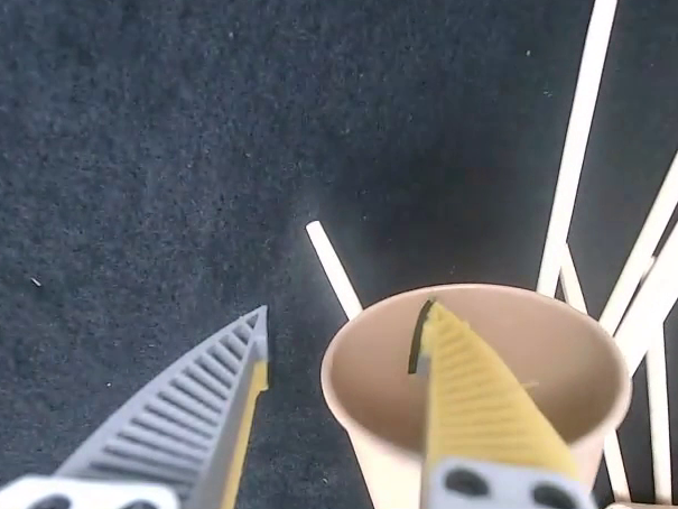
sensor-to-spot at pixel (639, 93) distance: 6.0 inches
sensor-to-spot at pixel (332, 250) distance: 6.5 inches
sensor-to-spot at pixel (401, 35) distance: 5.7 inches
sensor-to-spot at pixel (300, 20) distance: 5.7 inches
